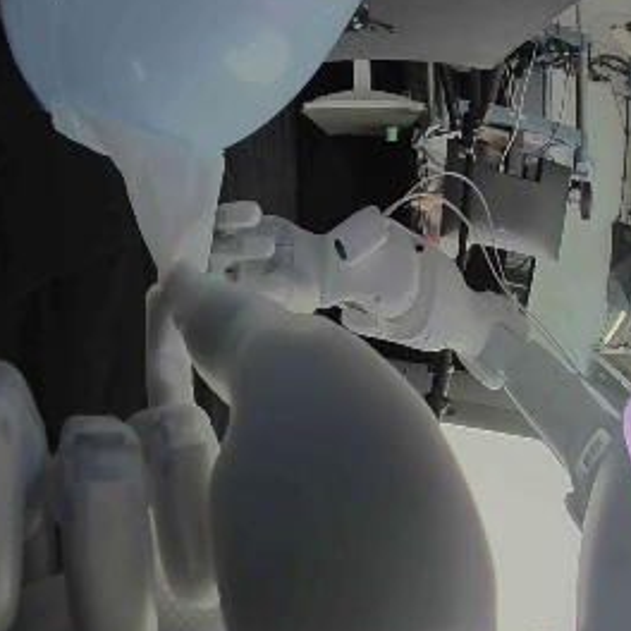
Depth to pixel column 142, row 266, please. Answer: 86.8 centimeters.
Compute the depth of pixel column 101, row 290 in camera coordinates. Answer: 71.2 centimeters.
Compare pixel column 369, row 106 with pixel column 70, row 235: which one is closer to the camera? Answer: Pixel column 70, row 235.
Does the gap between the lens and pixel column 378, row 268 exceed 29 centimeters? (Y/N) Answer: Y.
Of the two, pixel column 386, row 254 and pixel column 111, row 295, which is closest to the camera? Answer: Pixel column 386, row 254.
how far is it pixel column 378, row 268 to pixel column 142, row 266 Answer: 77.5 centimeters.
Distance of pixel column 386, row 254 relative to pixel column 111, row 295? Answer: 73.0 centimeters.
